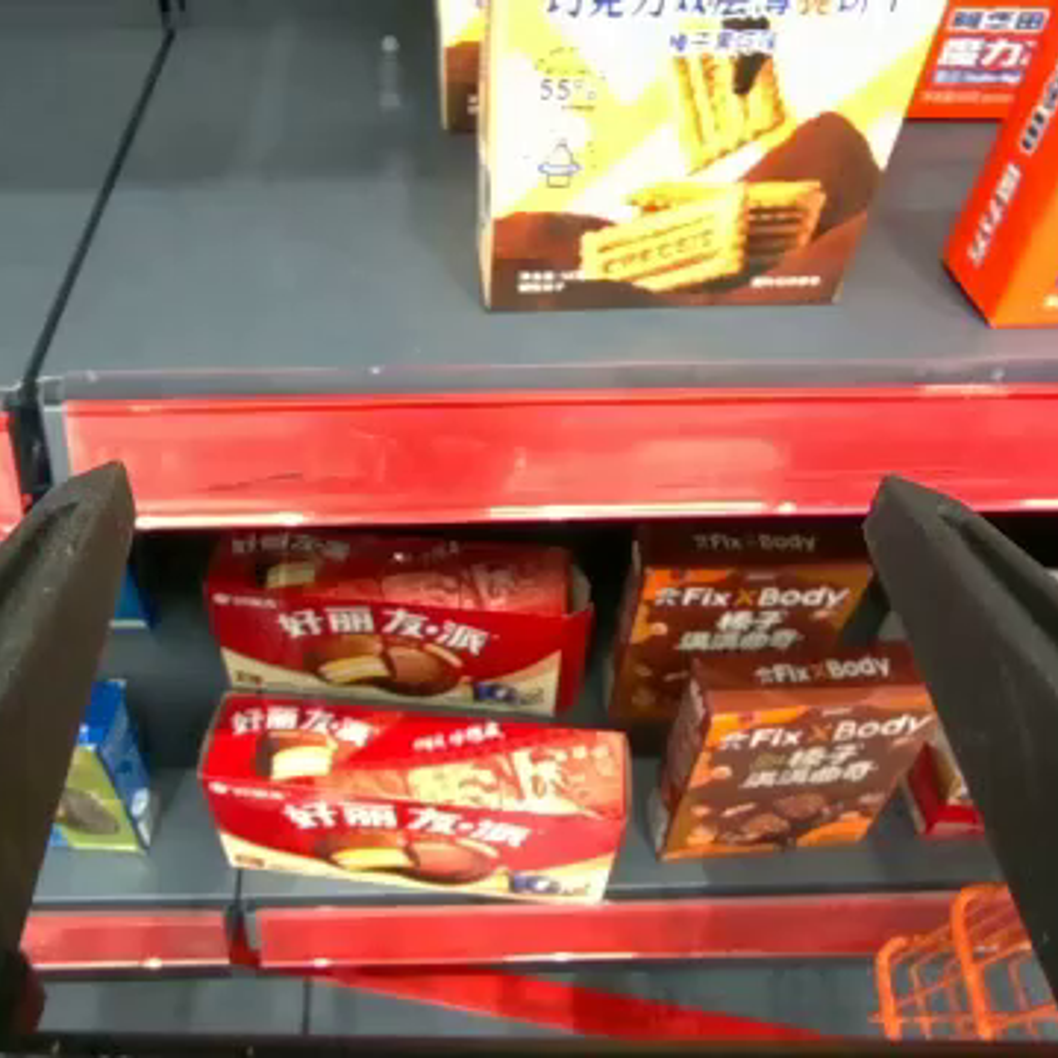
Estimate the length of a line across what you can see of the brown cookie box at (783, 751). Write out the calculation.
Real size ≈ 14.2 cm
Endpoints: (666, 762), (927, 739)
Size in the image = √((927 − 666)² + (762 − 739)²) = 262 px
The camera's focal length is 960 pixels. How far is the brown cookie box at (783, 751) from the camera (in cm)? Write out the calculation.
Depth = focal length × real size / size in the image = 960 × 14.2 / 262 = 52.0 cm
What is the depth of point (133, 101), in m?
0.366
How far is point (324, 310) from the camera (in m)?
0.282
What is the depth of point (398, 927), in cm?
59.0
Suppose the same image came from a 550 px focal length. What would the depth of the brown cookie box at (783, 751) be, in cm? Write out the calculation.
Depth = focal length × real size / size in the image = 550 × 14.2 / 262 = 29.8 cm
